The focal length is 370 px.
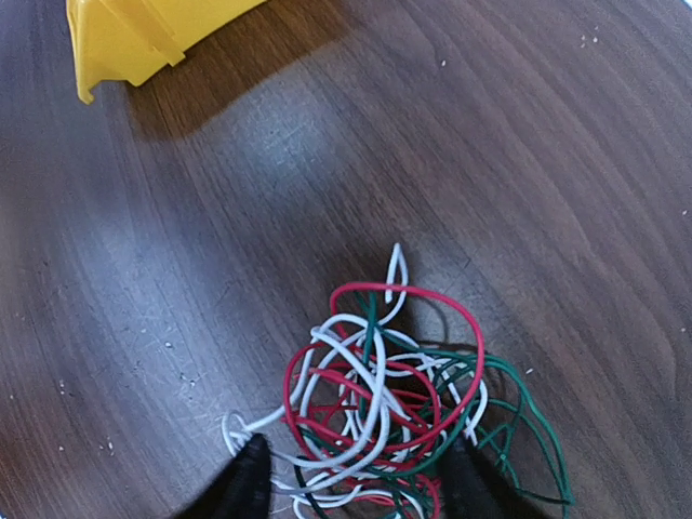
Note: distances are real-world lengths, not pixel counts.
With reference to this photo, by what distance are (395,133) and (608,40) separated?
15.3 centimetres

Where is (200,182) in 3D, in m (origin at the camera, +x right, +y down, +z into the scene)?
(-0.074, -0.037, 0.167)

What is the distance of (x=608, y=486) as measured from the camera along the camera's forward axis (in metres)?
0.122

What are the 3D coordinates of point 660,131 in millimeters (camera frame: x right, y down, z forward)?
(170, -69, 144)

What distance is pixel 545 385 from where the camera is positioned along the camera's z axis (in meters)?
0.135

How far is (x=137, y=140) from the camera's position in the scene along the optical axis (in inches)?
6.99

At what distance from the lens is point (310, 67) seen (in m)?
0.170

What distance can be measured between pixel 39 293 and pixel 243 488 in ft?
0.671

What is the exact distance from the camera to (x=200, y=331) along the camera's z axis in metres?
0.156

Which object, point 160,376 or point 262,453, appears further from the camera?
point 160,376

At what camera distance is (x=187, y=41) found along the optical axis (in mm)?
175

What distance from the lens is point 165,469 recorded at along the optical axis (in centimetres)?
14.7

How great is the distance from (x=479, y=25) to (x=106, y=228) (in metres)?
0.233

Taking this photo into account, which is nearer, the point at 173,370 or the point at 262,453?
the point at 262,453

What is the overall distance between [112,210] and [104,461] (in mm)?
142

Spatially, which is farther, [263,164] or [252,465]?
[263,164]

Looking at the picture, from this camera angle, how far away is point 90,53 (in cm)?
13.5

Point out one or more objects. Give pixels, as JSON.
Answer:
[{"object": "cables", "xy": [378, 401]}]
